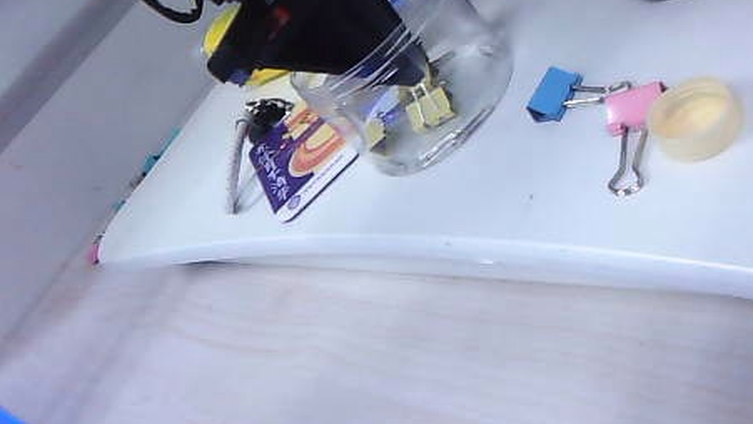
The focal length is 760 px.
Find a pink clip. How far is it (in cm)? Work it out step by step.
Pixel: (628, 106)
Opposite edges: (630, 89), (641, 128)
Apparent span = sqrt((641 - 630)^2 + (128 - 89)^2) = 41 px
Real span: about 1.7 cm
Depth = focal length * real span / apparent span = 760 * 1.7 / 41 = 31.5 cm
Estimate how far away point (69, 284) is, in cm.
79.5
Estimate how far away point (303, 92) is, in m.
0.39
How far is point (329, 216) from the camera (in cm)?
42.6
